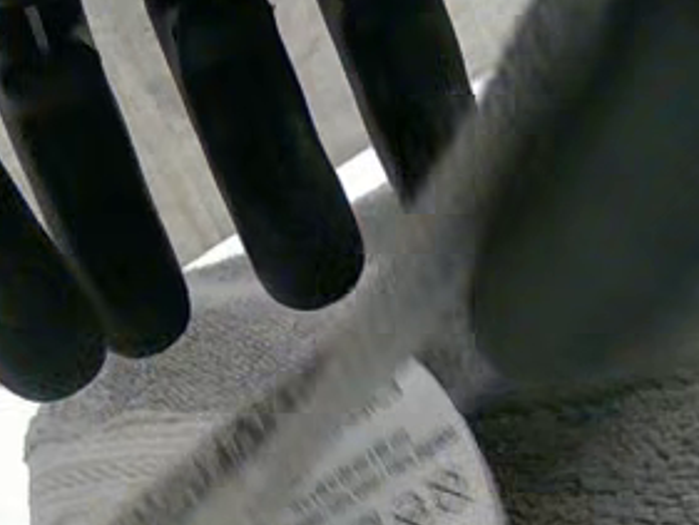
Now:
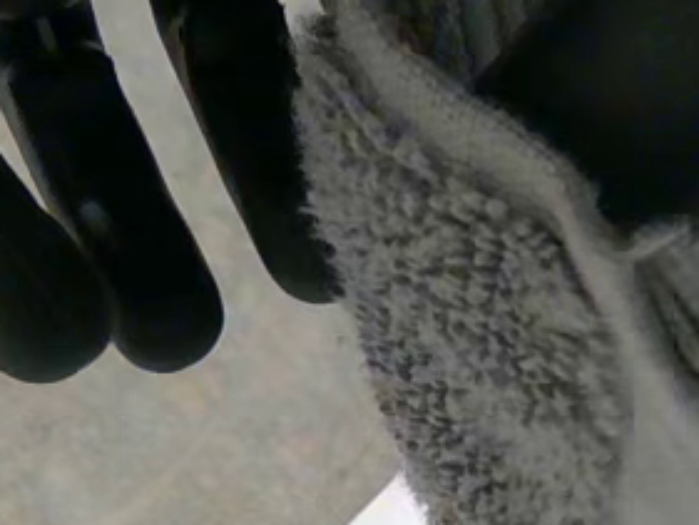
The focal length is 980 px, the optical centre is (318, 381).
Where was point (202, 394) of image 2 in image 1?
out of view
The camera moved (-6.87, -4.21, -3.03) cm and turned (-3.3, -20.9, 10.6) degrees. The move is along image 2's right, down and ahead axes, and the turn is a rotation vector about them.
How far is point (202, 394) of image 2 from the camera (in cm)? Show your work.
Match in image 1: out of view, so can't triangulate
Depth ≈ 69.3 cm
